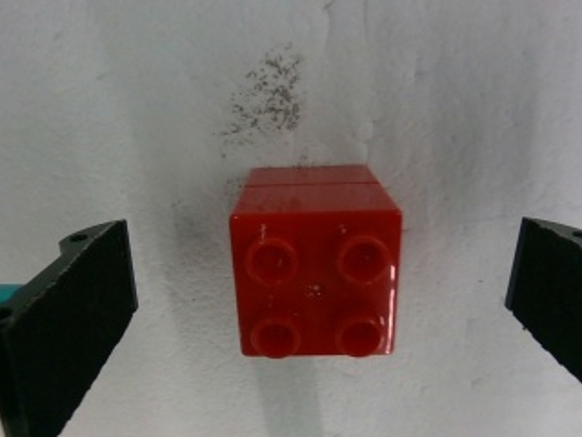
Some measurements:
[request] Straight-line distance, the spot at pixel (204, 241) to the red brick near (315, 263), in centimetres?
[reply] About 5.5 centimeters
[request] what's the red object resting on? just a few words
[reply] a whitish, scuffed surface
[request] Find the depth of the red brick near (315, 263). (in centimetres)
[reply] About 7.1 centimeters
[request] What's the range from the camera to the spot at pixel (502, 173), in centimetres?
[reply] About 10.9 centimeters
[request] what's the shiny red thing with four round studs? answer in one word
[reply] brick
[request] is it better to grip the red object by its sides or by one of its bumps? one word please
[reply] sides
